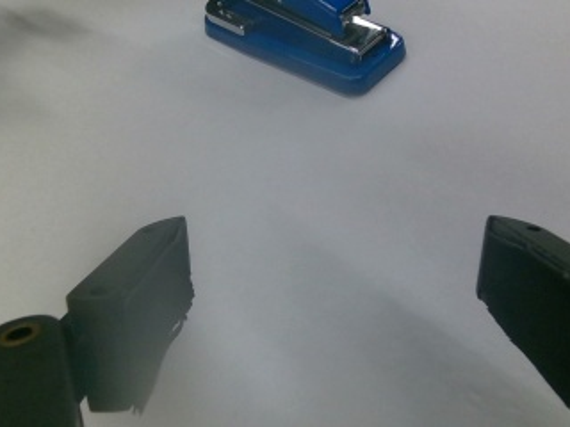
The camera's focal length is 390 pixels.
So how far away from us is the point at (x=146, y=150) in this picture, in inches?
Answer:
Depth: 8.2 inches.
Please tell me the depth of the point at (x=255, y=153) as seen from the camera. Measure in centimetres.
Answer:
It's 19.3 centimetres away.
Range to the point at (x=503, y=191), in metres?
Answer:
Its depth is about 0.158 metres.
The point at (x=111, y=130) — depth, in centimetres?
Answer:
Somewhere near 22.3 centimetres.
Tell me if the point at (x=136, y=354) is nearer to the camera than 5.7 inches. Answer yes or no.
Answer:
Yes
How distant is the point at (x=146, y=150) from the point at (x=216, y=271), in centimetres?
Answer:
About 8.7 centimetres.
